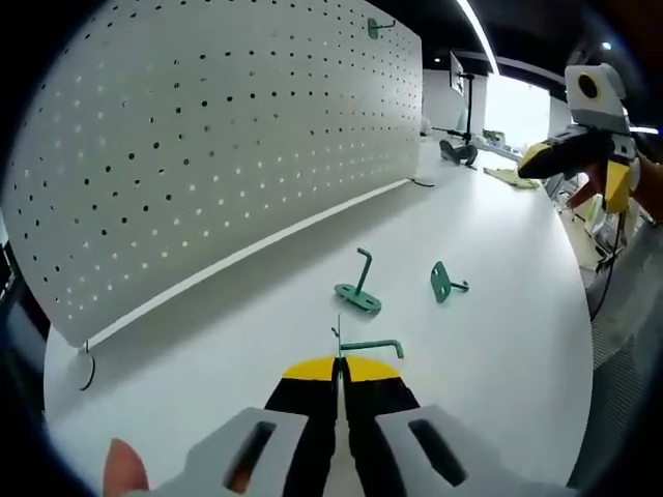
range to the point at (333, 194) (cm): 31.9
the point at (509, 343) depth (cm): 14.0
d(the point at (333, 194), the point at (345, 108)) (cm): 13.1
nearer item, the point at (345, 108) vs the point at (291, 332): point at (291, 332)
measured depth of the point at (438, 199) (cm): 39.7
